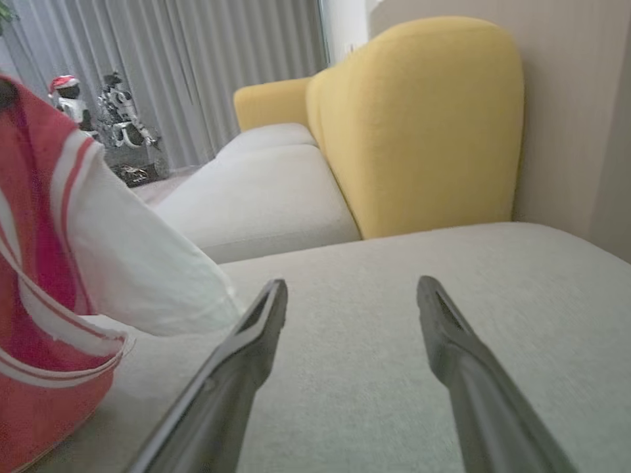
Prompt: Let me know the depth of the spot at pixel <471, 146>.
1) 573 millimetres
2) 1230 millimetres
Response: 1

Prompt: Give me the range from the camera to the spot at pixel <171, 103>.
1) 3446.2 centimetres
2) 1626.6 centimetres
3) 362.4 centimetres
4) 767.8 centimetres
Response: 3

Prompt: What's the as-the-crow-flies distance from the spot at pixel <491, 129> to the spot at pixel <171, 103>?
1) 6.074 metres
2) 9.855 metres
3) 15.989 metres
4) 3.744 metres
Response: 4

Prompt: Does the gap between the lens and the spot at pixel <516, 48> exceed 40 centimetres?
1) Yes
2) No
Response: 1

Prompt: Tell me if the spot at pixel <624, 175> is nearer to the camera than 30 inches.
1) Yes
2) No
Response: 1

